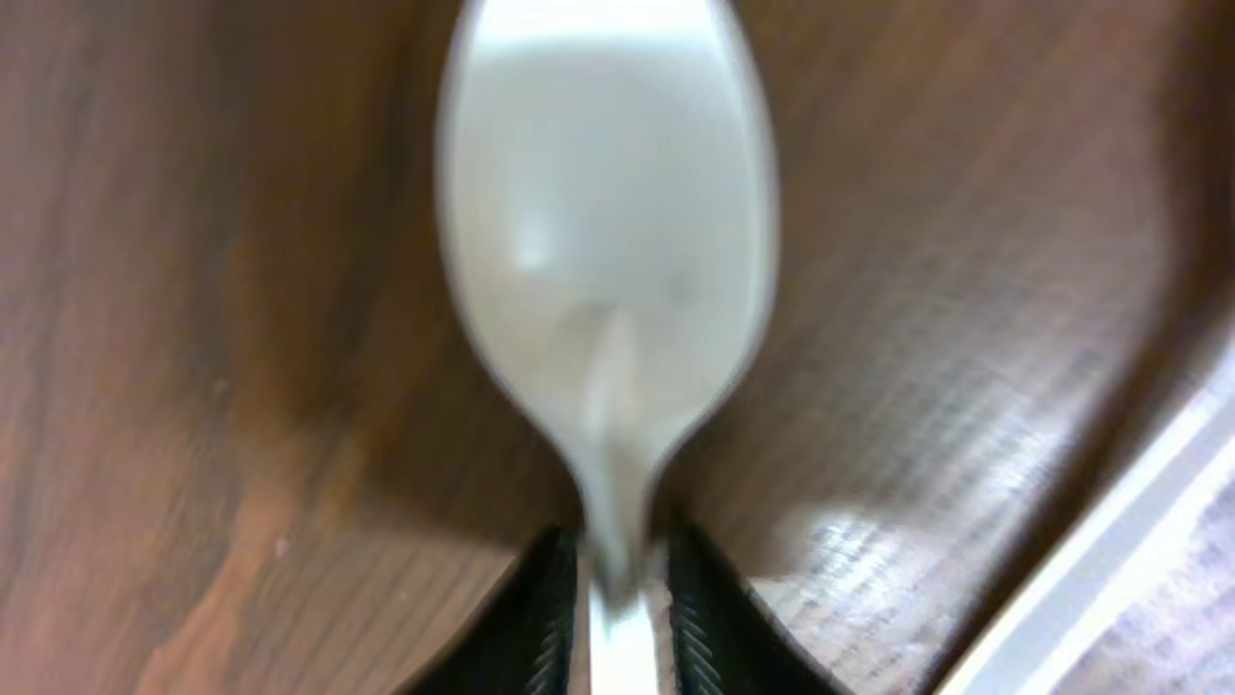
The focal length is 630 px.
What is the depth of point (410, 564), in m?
0.106
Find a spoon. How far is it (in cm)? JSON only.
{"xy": [606, 170], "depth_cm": 7.8}
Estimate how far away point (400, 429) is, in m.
0.098
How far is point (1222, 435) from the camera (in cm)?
7.8
